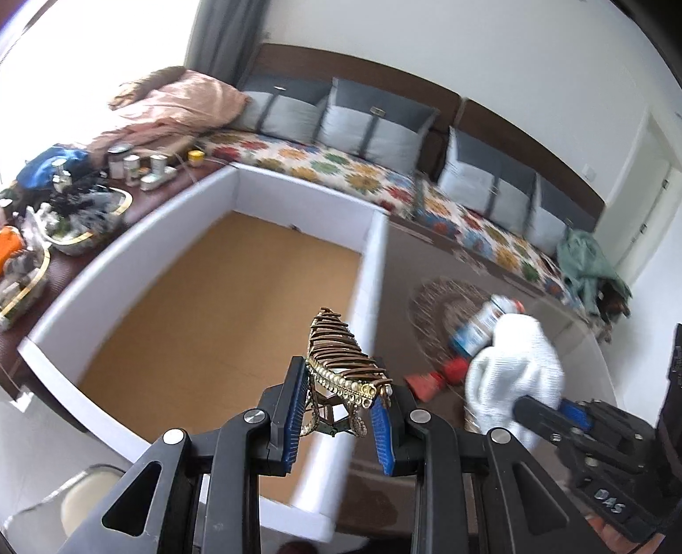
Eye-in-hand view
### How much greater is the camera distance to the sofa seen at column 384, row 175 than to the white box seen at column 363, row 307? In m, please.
0.942

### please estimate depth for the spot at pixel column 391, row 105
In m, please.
1.227

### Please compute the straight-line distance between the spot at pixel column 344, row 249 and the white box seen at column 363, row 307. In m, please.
0.261

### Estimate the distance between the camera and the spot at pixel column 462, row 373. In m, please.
0.358

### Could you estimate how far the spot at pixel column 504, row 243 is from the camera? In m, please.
1.145

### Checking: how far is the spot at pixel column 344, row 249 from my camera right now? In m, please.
0.534

